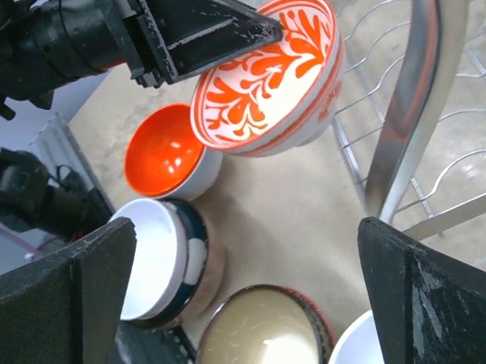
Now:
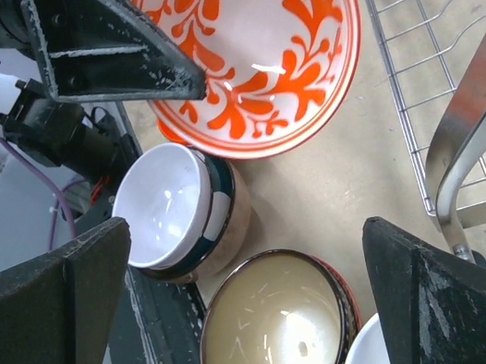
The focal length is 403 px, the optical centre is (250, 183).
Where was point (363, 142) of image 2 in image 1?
[317, 174]
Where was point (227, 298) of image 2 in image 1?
[215, 335]
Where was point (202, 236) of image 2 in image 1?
[183, 281]
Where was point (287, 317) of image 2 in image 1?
[270, 345]
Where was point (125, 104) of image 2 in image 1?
[88, 160]
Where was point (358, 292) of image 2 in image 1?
[331, 312]
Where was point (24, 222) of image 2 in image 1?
out of view
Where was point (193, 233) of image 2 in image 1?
[175, 279]
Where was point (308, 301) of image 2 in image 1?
[287, 328]
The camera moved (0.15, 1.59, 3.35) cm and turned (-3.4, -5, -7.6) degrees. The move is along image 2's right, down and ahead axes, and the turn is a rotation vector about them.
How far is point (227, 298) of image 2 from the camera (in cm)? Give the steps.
Match in image 1: (215, 335)
Lens distortion: small
Without the rotation = (215, 335) rotated by (3.4, 5, 7.6) degrees = (233, 304)
Shift in x = 233 − 227 = 6 px, too small to triangulate
Depth by eye ≈ 29.9 cm
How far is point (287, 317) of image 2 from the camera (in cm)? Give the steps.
Match in image 1: (270, 345)
Lens distortion: small
Without the rotation = (270, 345) rotated by (3.4, 5, 7.6) degrees = (285, 322)
Shift in y = 322 − 317 = 5 px, too small to triangulate
Depth by eye ≈ 30.7 cm
